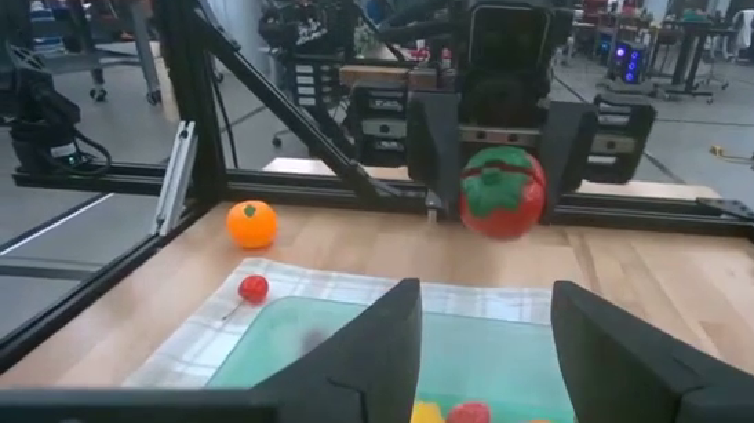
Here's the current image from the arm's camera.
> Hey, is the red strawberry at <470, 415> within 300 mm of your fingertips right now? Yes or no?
Yes.
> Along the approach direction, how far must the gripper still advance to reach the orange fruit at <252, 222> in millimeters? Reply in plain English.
Along where the gripper points, the separation between its tips and the orange fruit at <252, 222> is 358 mm.
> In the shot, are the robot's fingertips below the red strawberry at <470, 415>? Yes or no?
No.
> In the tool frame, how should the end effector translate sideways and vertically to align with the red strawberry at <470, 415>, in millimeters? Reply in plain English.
Aligning the claw with the red strawberry at <470, 415> in the gripper frame takes 9 mm to the right and 150 mm down.
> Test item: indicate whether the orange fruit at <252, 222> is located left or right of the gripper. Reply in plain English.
In the photo, the orange fruit at <252, 222> is found to the left of the gripper.
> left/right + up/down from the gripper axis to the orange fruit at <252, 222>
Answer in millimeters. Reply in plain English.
To line the gripper up with the orange fruit at <252, 222> in its own frame, it should move 213 mm to the left and 100 mm down.
